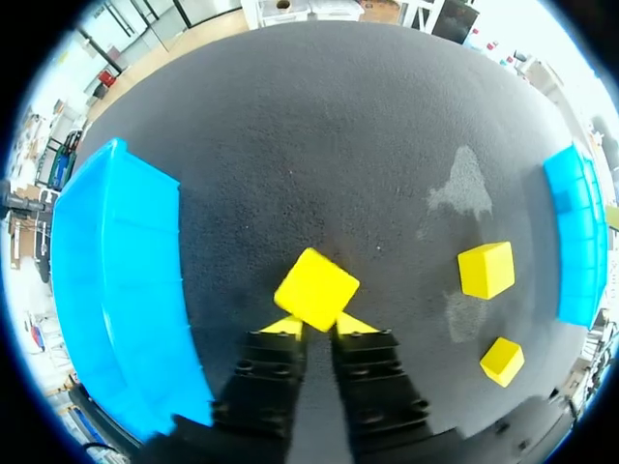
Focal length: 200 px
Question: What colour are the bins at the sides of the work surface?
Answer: Bright blue

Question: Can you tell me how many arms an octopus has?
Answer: An octopus has eight arms.

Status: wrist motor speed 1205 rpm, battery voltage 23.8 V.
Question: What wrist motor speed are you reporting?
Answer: 1205 rpm

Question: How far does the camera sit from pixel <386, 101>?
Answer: 0.132 m

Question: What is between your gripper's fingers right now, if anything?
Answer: A yellow cube is between my gripper's fingers.

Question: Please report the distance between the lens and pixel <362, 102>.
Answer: 0.132 m

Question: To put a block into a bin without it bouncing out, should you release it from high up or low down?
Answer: Low

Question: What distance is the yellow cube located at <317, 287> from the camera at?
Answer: 0.101 m

